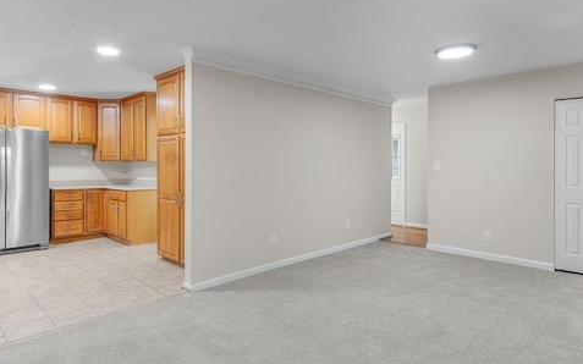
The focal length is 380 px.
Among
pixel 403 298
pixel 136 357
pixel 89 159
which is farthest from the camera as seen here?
pixel 89 159

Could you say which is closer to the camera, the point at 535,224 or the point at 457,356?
the point at 457,356

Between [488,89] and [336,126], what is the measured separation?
2.03m

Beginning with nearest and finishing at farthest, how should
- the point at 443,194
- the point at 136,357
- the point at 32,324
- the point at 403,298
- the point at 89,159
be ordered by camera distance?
the point at 136,357
the point at 32,324
the point at 403,298
the point at 443,194
the point at 89,159

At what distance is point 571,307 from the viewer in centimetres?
337

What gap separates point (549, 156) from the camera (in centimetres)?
452

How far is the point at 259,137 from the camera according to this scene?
4.43 meters

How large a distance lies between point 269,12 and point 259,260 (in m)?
2.77

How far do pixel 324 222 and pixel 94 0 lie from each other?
3813 millimetres

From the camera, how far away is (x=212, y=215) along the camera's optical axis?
3952 millimetres

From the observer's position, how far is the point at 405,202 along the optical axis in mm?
7903

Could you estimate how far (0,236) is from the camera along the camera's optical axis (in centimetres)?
517

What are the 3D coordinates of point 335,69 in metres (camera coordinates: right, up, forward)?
(0.52, 1.35, 4.45)

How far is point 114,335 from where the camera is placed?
2801 millimetres

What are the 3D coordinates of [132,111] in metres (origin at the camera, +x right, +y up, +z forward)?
(-2.65, 1.18, 6.19)

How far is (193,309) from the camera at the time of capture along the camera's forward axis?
3.29 metres

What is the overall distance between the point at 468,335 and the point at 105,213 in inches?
226

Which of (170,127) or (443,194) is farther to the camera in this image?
(443,194)

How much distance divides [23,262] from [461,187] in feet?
19.3

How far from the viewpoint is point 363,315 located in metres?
3.18

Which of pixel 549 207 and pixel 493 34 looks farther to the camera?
pixel 549 207

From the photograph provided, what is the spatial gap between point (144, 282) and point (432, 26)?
373 cm

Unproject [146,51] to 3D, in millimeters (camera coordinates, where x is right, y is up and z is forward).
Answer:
(-1445, 1295, 3673)
